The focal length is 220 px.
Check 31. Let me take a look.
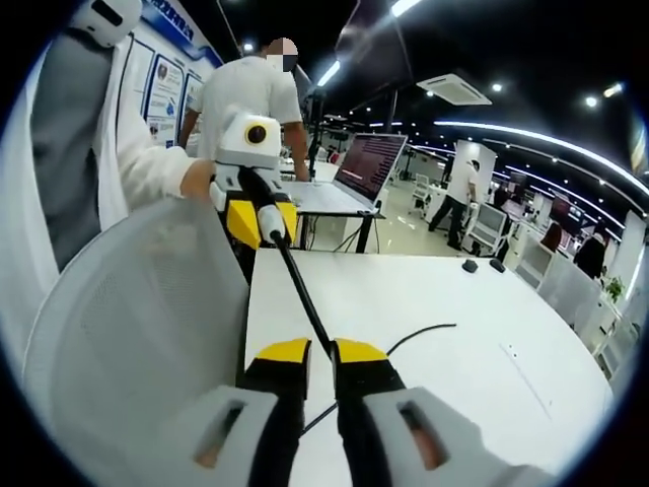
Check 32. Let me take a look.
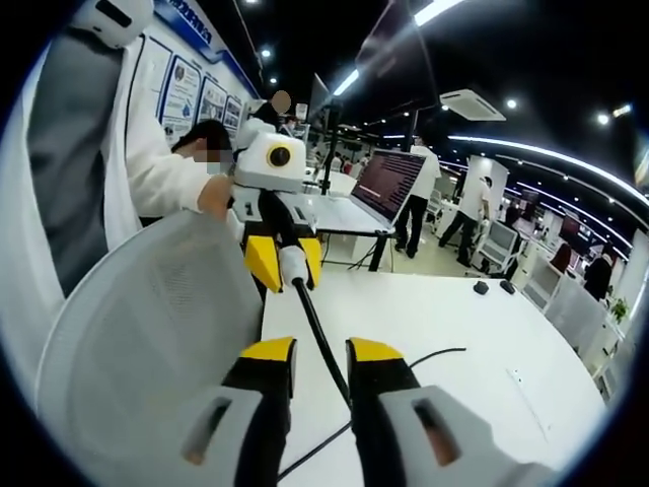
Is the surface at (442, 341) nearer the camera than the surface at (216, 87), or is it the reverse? The surface at (442, 341).
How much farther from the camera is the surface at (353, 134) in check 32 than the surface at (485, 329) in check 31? 166.0 inches.
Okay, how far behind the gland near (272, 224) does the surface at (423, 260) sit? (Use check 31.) 21.8 inches.
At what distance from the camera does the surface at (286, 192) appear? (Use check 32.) 9.6 inches.
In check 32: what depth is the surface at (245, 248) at 6.6 inches.
